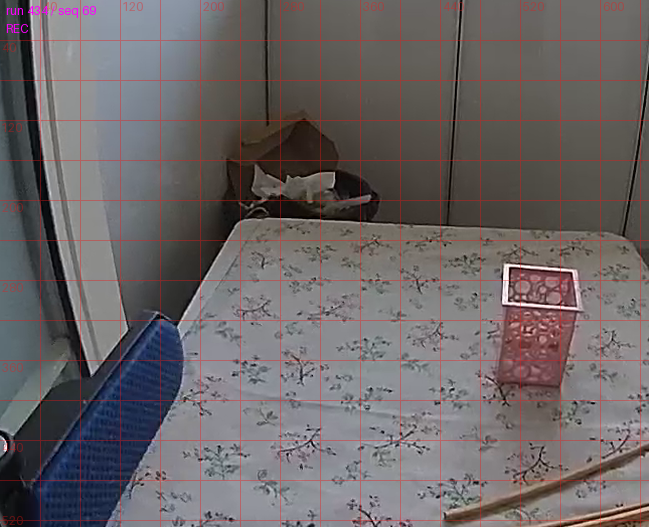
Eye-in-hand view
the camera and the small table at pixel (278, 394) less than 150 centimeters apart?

yes

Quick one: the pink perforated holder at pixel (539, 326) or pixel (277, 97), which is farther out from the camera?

pixel (277, 97)

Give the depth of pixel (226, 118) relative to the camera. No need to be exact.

roughly 108 centimeters

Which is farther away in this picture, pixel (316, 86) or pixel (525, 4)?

pixel (316, 86)

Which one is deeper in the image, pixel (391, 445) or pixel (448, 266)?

pixel (448, 266)

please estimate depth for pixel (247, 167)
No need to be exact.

roughly 109 centimeters

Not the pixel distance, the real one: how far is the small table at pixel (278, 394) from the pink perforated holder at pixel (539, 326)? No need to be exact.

roughly 26 centimeters

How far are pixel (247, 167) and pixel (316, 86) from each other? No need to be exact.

roughly 27 centimeters

